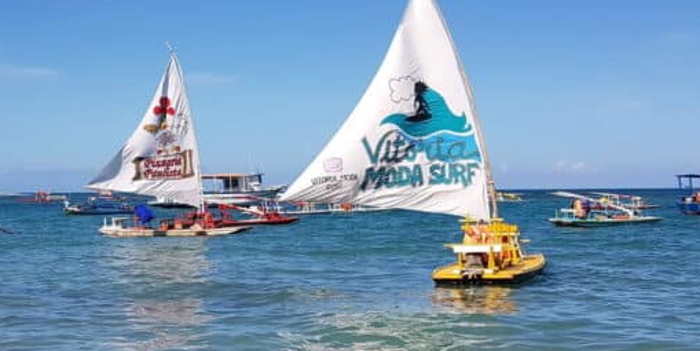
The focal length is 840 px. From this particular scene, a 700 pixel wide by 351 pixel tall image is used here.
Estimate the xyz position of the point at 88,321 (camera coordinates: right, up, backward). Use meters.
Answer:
(-6.93, -3.86, -22.43)

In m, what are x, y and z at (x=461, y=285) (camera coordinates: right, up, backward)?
(3.44, -3.39, -25.87)

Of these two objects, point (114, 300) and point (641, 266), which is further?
point (641, 266)

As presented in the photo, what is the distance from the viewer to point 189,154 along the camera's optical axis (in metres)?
56.1

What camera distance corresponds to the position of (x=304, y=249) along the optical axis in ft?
161

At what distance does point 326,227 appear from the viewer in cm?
7514

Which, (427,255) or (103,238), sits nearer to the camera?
(427,255)

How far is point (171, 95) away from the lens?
55.2 metres

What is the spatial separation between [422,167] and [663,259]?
21066 millimetres

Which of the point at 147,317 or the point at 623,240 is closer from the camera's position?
the point at 147,317

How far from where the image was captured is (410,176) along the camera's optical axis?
2451 cm

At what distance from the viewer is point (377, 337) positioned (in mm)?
19674

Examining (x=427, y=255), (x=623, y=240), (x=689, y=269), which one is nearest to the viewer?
(x=689, y=269)

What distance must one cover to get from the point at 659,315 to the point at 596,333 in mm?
3690

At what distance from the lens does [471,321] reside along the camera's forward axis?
70.3ft

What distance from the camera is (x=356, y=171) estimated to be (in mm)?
24043

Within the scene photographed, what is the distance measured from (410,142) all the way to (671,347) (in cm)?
937

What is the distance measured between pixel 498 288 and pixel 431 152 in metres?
5.19

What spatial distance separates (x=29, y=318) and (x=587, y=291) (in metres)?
17.3

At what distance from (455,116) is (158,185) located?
3471cm

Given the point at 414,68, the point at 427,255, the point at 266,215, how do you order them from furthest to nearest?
1. the point at 266,215
2. the point at 427,255
3. the point at 414,68

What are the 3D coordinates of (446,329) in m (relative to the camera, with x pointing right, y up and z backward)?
(2.35, -3.75, -20.47)

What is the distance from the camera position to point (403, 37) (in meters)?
24.2
